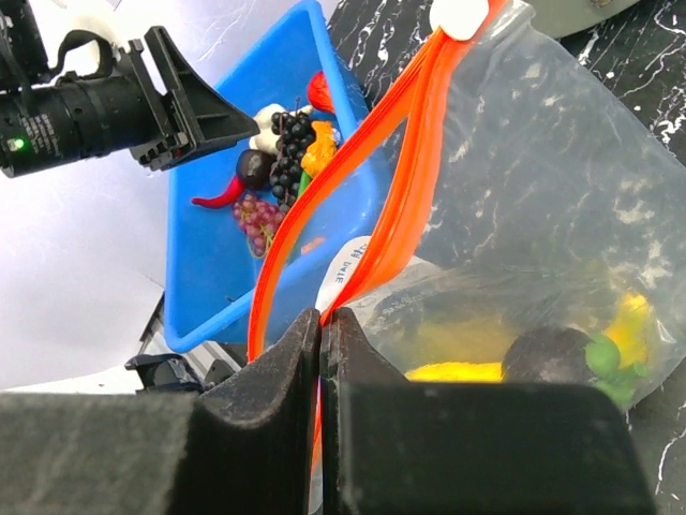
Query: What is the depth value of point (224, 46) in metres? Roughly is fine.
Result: 0.73
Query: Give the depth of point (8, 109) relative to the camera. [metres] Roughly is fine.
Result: 0.31
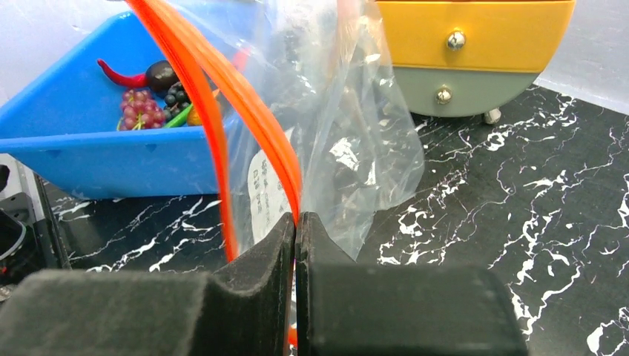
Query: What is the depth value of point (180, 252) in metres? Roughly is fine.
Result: 0.37
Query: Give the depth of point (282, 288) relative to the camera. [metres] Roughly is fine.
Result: 0.10
